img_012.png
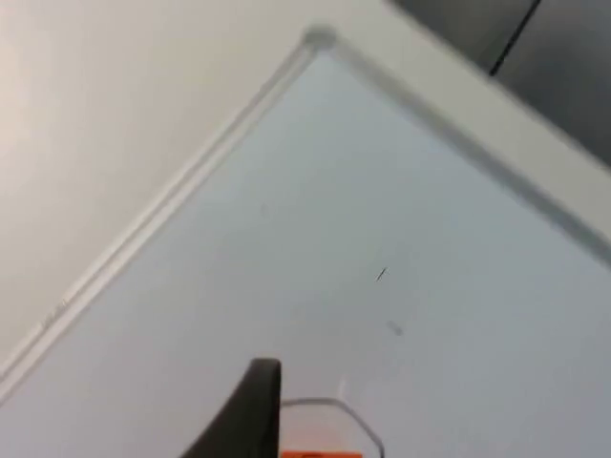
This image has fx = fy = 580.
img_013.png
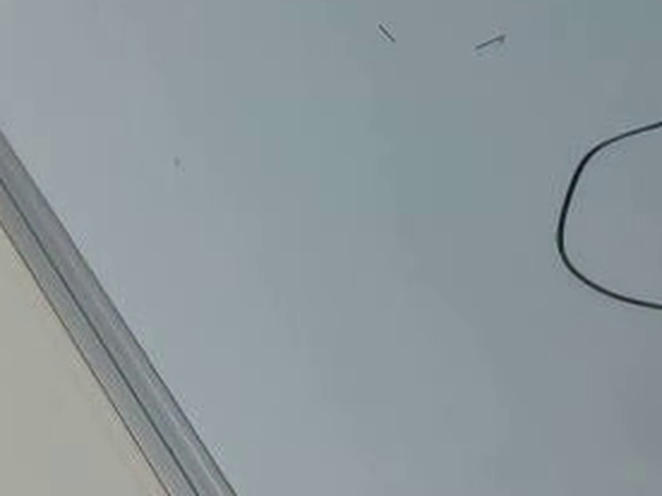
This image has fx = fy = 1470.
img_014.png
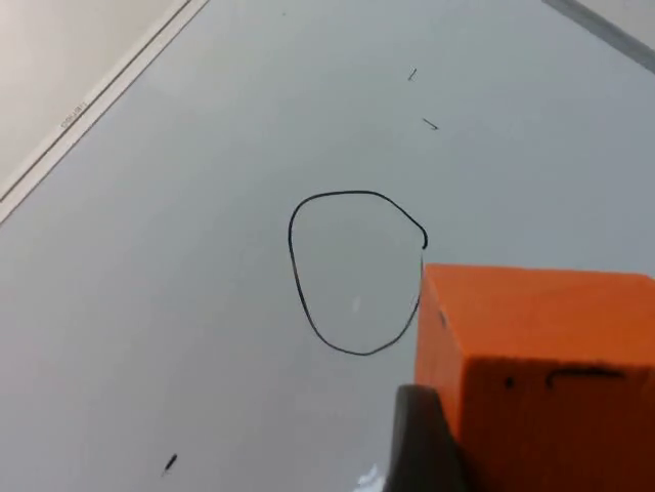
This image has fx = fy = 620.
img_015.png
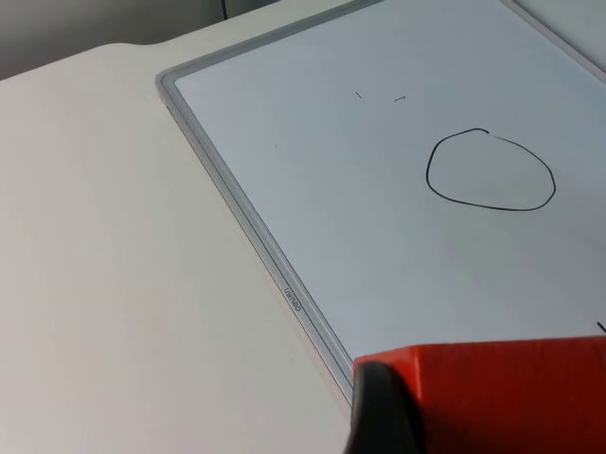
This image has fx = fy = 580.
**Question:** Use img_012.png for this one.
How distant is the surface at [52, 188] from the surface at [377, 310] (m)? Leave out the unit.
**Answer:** 0.244

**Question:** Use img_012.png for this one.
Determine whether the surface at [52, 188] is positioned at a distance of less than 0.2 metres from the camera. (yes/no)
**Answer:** no

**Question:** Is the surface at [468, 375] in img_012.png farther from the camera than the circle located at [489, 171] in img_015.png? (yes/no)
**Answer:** no

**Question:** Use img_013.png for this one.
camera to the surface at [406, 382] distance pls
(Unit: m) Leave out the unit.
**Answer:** 0.476

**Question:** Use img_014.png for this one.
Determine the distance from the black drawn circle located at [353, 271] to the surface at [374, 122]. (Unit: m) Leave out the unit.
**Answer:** 0.107

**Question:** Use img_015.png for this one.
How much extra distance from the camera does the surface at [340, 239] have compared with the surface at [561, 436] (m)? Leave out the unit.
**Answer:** 0.362

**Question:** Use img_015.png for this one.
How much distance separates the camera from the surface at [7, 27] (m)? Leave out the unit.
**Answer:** 0.613

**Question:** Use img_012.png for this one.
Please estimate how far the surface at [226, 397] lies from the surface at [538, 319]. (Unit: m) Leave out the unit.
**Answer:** 0.224

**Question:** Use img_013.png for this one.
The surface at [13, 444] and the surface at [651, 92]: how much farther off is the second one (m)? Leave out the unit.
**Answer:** 0.099

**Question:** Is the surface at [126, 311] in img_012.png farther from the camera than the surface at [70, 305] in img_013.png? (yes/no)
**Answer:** no

